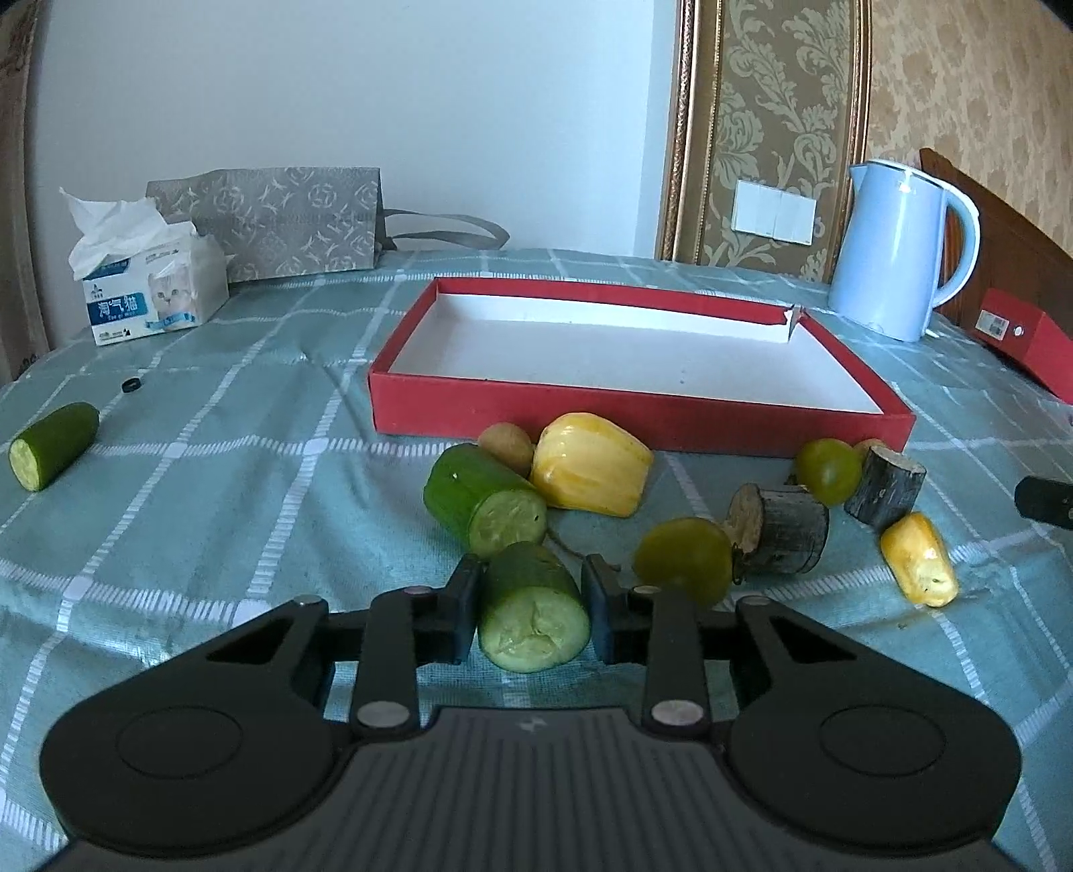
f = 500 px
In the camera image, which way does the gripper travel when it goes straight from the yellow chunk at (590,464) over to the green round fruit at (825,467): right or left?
right
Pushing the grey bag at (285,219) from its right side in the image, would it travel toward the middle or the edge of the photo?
the edge
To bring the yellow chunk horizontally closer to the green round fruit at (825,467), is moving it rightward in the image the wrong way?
no
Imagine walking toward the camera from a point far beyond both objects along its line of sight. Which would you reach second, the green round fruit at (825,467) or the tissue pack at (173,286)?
the green round fruit
